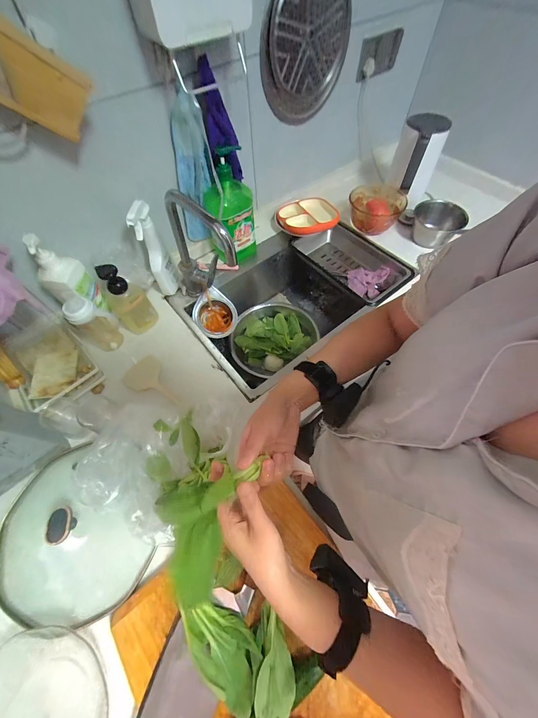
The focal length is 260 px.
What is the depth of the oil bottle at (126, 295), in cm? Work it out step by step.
Edge pixels: (105, 264), (144, 332)
Physical span ≈ 20.6 cm
Span in the image = √((144 - 105)² + (332 - 264)²) = 78 px
Depth = focal length × physical span / span in the image = 260 × 20.6 / 78 = 68.7 cm
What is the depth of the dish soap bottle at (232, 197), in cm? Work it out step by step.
Edge pixels: (230, 145), (238, 264)
Physical span ≈ 34.4 cm
Span in the image = √((238 - 230)² + (264 - 145)²) = 119 px
Depth = focal length × physical span / span in the image = 260 × 34.4 / 119 = 75.2 cm
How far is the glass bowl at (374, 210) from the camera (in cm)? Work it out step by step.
Edge pixels: (349, 203), (407, 203)
Physical span ≈ 19.7 cm
Span in the image = 407 - 349 = 58 px
Depth = focal length × physical span / span in the image = 260 × 19.7 / 58 = 88.3 cm
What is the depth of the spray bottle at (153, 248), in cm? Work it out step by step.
Edge pixels: (132, 202), (173, 295)
Physical span ≈ 27.2 cm
Span in the image = √((173 - 132)² + (295 - 202)²) = 102 px
Depth = focal length × physical span / span in the image = 260 × 27.2 / 102 = 69.3 cm
